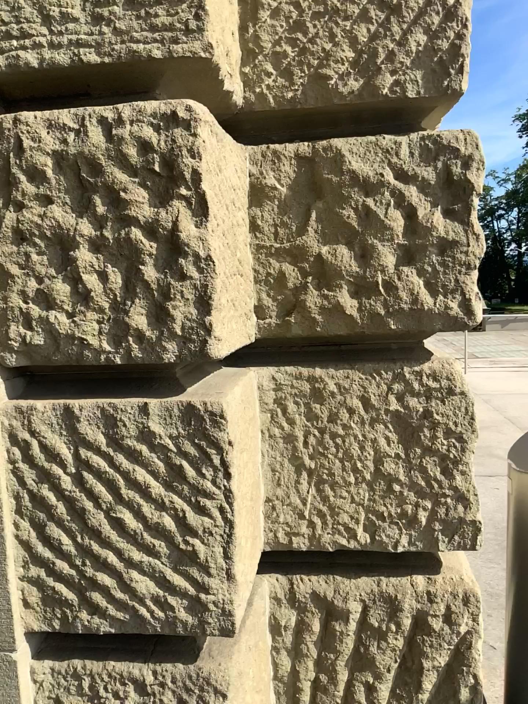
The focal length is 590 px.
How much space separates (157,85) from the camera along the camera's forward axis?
3.47 ft

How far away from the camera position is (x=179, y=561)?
41.8 inches

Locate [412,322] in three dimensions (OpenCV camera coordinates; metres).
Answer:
(0.34, -0.05, 1.32)

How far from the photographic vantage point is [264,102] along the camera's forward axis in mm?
1300

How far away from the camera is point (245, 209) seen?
3.82 feet

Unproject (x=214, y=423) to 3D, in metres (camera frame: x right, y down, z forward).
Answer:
(-0.08, 0.14, 1.03)

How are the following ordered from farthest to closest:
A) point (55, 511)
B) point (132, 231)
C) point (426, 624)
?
point (426, 624) > point (55, 511) > point (132, 231)

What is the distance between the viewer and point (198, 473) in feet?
3.42

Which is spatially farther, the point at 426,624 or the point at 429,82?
the point at 426,624

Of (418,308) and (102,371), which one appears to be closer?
(102,371)

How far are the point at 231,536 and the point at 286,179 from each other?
2.54 ft

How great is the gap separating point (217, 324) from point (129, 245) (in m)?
0.20

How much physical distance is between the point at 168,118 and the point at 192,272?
0.26 m

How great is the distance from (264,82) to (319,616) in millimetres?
1240

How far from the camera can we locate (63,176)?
101 cm

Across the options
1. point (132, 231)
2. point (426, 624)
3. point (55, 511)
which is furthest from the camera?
point (426, 624)

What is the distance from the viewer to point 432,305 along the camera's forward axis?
4.29ft

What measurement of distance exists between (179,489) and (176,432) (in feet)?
0.35

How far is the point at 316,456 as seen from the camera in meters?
1.39

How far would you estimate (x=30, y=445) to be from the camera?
1069 mm

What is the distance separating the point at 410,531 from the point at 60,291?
939 mm

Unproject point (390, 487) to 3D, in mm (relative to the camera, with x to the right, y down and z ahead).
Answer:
(297, 332, 1369)

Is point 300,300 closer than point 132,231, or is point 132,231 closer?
point 132,231
